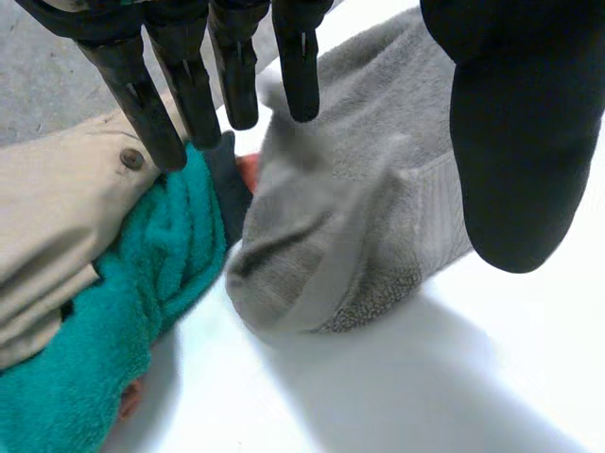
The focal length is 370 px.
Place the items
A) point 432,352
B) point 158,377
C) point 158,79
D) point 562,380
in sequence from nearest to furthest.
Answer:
point 562,380 → point 432,352 → point 158,377 → point 158,79

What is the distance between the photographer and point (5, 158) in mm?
262

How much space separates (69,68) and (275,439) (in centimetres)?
61.7

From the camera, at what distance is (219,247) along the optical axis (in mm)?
289

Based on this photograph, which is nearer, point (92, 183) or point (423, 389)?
point (423, 389)

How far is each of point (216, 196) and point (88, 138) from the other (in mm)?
99

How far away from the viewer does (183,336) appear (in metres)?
0.263

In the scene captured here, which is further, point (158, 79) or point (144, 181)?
point (158, 79)

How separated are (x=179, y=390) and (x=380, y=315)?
136mm

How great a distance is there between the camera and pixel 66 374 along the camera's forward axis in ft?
0.624

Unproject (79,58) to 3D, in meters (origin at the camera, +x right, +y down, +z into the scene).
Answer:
(-0.341, -0.263, 0.561)

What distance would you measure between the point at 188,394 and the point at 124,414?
0.049 meters

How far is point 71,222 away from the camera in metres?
0.213

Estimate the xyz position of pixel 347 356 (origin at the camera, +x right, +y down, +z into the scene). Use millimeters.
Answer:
(22, 65, 189)

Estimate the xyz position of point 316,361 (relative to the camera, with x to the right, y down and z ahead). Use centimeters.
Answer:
(0.7, 7.0, 19.6)

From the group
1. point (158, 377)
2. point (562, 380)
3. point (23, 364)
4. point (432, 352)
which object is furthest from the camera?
point (158, 377)

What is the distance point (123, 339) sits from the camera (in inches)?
8.15

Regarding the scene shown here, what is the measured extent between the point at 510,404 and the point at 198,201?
0.229 meters

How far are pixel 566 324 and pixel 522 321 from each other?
1.6 cm

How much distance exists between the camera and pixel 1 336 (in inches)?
7.71

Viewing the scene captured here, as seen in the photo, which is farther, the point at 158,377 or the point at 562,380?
the point at 158,377

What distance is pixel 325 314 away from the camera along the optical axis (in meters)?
0.200

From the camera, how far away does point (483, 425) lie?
0.140m
